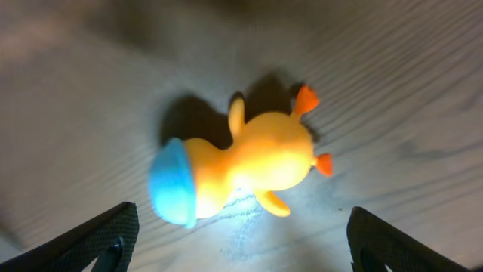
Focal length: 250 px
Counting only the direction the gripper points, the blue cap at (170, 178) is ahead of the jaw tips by 4.1 centimetres.
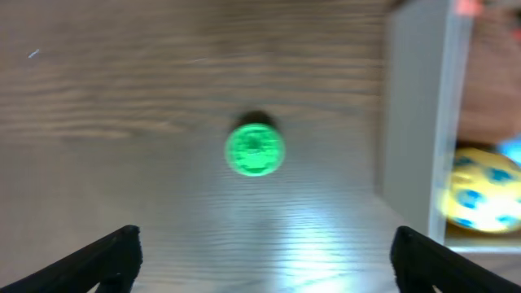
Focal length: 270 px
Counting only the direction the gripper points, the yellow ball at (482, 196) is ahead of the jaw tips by 7.7 centimetres.
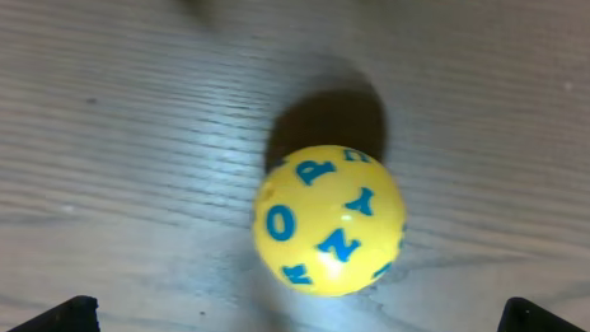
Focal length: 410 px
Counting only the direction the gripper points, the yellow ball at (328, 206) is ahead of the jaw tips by 6.0 centimetres.
